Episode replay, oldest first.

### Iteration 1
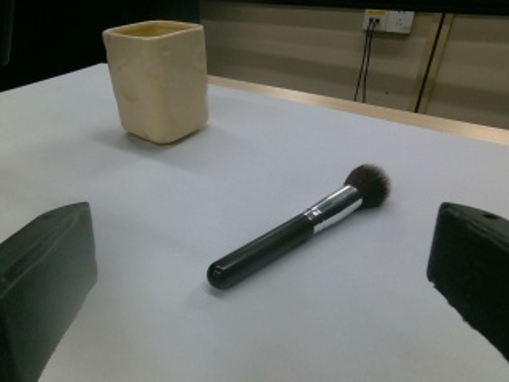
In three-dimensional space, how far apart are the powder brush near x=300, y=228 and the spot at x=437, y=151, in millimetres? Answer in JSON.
{"result_mm": 203}
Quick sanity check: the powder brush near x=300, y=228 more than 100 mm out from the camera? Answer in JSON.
{"result": true}
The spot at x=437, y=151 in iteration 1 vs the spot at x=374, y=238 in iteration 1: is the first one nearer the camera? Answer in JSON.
{"result": false}
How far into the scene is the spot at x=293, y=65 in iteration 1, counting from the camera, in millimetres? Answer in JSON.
{"result_mm": 1562}

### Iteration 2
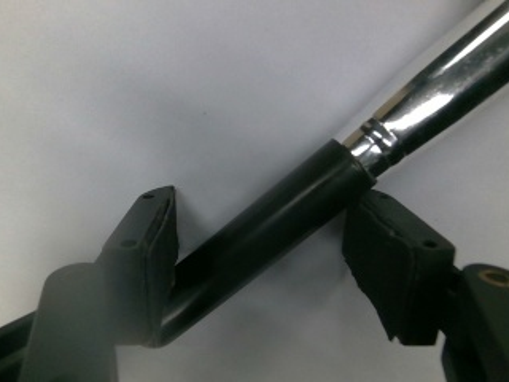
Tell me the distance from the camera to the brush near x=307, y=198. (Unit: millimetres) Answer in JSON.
{"result_mm": 79}
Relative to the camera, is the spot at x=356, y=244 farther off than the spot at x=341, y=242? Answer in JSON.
{"result": false}
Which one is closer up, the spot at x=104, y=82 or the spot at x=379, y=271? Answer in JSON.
{"result": "spot at x=379, y=271"}
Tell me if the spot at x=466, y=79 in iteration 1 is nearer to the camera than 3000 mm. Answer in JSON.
{"result": true}
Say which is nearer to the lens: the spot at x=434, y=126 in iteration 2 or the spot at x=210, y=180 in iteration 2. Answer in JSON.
{"result": "spot at x=434, y=126 in iteration 2"}
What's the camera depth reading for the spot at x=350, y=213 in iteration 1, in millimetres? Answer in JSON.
{"result_mm": 269}
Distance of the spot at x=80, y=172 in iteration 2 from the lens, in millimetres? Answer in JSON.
{"result_mm": 101}
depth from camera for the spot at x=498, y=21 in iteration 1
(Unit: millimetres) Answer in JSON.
{"result_mm": 1193}
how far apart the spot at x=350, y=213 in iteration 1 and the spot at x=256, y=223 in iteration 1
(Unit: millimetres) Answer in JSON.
{"result_mm": 73}
